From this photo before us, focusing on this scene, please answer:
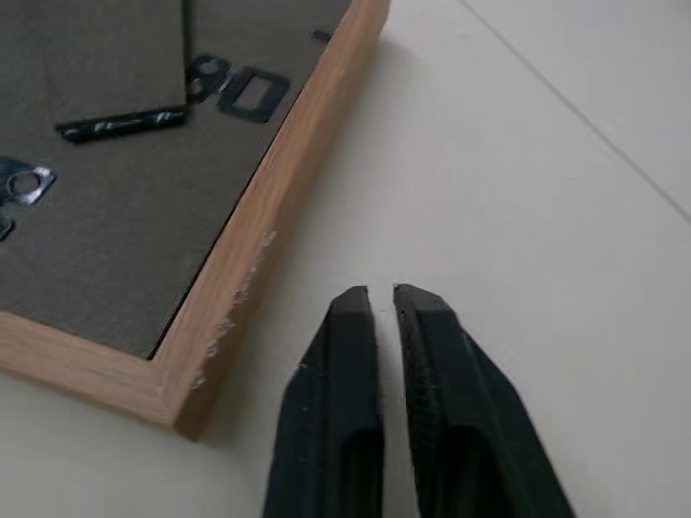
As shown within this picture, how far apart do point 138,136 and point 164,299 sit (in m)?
0.050

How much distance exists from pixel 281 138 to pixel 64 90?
2.27 inches

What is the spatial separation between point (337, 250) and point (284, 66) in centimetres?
5.8

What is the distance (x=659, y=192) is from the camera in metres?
0.165

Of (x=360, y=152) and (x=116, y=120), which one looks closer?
(x=116, y=120)

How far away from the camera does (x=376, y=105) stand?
6.41 inches

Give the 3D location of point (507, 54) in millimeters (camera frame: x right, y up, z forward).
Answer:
(78, 96, 197)

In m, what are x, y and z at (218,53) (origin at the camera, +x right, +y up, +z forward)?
(-0.037, 0.063, 0.129)

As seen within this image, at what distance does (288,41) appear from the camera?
13.6 centimetres

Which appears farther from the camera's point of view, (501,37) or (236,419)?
(501,37)

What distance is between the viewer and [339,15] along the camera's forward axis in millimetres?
148

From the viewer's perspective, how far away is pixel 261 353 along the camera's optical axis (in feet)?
0.340

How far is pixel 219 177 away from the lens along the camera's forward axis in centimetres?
10.4

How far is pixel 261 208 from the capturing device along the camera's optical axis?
0.098 metres

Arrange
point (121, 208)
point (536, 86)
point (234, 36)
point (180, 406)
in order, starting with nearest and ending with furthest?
point (180, 406) → point (121, 208) → point (234, 36) → point (536, 86)

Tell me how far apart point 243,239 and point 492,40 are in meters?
0.174

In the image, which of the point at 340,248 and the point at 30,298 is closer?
the point at 30,298

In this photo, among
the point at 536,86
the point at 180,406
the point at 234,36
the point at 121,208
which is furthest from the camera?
the point at 536,86

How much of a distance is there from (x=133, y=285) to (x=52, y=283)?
1.6 centimetres

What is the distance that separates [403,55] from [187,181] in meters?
0.124

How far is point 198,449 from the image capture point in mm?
89

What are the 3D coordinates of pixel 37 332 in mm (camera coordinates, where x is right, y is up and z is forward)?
(-57, -14, 79)

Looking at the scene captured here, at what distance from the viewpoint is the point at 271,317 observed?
0.110 meters
